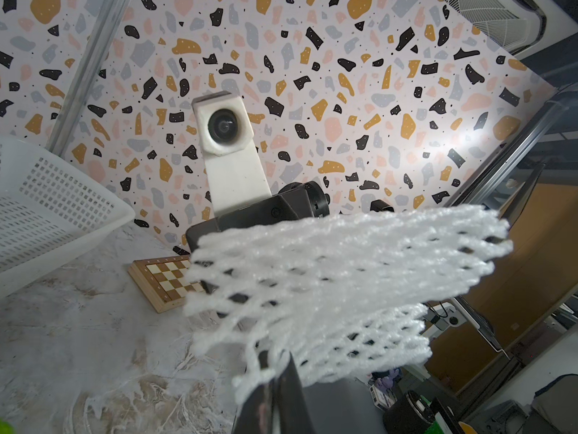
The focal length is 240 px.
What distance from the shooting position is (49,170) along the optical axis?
0.481 meters

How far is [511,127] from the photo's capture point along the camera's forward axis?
68.2cm

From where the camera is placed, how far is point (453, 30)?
666 millimetres

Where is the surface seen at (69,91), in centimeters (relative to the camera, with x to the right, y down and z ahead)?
(-57.6, -30.9, 62.7)

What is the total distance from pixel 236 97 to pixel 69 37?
71.5 centimetres

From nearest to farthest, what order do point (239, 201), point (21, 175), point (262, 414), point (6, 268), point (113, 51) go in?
point (262, 414)
point (239, 201)
point (6, 268)
point (21, 175)
point (113, 51)

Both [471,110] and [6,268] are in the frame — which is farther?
[471,110]

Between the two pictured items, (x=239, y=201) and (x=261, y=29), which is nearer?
(x=239, y=201)

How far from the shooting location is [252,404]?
65 millimetres

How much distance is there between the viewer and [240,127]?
161 mm

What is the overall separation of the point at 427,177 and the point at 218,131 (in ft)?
2.334

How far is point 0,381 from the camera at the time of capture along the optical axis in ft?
0.856

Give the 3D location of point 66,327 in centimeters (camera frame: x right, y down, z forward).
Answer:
(-33.8, 15.6, 34.9)

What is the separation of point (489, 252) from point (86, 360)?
1.554 ft

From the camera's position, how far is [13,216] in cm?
43.3

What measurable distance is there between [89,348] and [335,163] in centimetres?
65.4

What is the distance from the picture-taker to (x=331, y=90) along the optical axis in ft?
2.257
